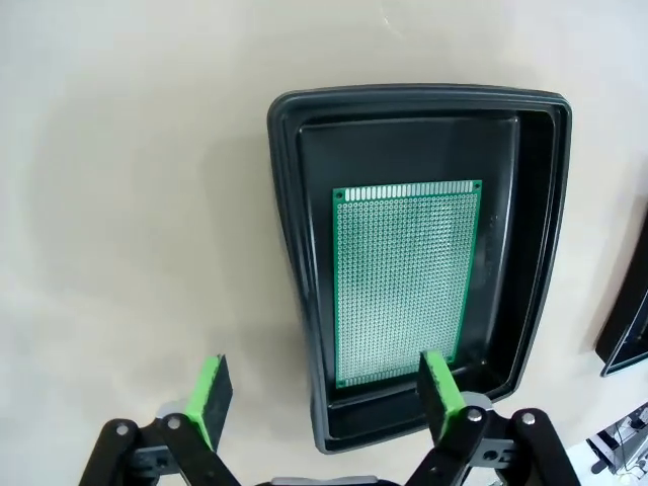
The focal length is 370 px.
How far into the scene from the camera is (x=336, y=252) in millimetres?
173

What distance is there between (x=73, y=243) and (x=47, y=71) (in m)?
0.080

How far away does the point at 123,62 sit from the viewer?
0.120m

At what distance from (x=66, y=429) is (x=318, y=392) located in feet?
0.590

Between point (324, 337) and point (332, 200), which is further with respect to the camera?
point (324, 337)

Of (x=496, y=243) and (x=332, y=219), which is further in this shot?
(x=496, y=243)

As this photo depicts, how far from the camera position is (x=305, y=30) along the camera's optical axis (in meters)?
0.133

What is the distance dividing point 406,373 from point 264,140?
16.1cm

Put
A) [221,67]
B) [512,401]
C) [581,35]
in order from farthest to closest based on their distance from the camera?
[512,401]
[581,35]
[221,67]

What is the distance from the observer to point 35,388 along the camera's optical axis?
164 mm

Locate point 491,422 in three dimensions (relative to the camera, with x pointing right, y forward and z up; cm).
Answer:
(5.2, 9.6, -5.4)

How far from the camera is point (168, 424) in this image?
94 mm

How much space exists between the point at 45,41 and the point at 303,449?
0.926 feet

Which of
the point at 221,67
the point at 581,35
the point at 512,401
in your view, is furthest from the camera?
the point at 512,401

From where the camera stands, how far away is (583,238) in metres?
0.218

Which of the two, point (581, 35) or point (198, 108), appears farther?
point (581, 35)

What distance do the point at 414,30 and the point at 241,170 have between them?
0.330 ft

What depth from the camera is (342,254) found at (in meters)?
0.175

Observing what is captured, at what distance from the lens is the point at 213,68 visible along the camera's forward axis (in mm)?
131

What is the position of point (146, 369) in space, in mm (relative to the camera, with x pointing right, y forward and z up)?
(-97, 177, -66)

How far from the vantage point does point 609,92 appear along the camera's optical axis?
0.580 ft

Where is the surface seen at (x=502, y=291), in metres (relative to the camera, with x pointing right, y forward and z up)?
(0.109, 0.205, -0.026)

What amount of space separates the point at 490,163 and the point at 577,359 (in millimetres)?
245
